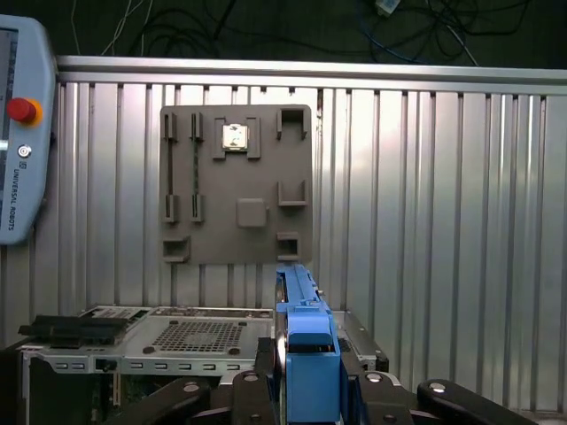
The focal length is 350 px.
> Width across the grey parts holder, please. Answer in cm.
20.5cm
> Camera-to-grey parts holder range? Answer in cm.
47.9cm
